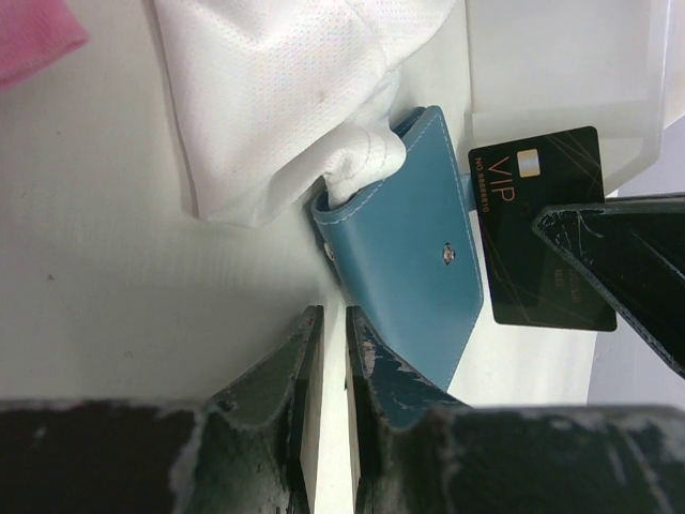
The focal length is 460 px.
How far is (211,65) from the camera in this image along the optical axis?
0.10 meters

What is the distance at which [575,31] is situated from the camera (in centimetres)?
18.1

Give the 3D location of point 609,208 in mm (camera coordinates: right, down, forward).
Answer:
(101, -18, 175)

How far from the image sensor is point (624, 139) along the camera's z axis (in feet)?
0.60

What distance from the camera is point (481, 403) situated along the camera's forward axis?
27.9 centimetres

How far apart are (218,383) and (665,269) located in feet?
0.52

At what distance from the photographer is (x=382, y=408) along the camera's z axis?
0.07 metres

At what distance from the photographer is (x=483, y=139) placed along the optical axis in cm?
22.0

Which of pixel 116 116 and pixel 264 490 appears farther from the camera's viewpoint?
pixel 116 116

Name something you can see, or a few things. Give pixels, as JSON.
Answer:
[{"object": "crumpled white mesh garment", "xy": [284, 97]}]

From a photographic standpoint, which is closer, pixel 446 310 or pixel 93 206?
pixel 93 206

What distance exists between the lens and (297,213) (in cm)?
14.0

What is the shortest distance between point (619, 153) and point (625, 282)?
0.170 ft

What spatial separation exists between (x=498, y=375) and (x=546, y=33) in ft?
0.66

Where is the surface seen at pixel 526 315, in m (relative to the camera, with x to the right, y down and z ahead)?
(0.085, 0.027, 0.215)

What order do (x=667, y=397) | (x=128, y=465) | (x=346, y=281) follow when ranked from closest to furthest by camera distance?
(x=128, y=465) < (x=346, y=281) < (x=667, y=397)

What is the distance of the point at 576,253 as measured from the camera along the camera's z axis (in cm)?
18.6

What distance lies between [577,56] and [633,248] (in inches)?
3.13
